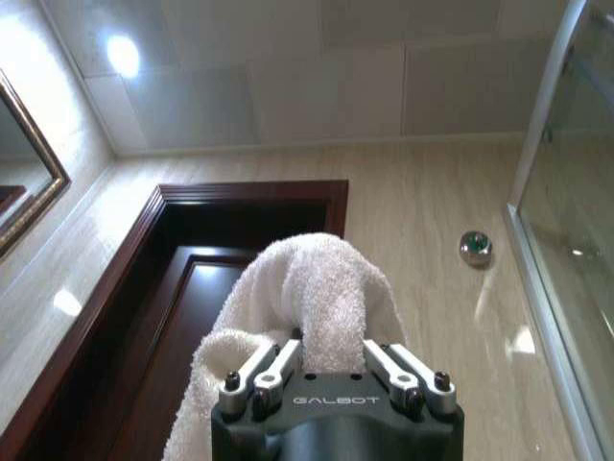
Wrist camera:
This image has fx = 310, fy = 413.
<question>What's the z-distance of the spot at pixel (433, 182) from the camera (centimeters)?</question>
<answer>111.7 cm</answer>
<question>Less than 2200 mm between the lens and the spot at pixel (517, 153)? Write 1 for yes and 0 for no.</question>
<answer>1</answer>
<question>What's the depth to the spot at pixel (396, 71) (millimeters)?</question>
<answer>1134 mm</answer>
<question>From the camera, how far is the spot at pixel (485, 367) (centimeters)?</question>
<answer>74.3 cm</answer>
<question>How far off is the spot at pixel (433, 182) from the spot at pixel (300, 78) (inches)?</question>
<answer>22.7 in</answer>
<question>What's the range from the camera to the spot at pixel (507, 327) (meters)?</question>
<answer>0.787 m</answer>
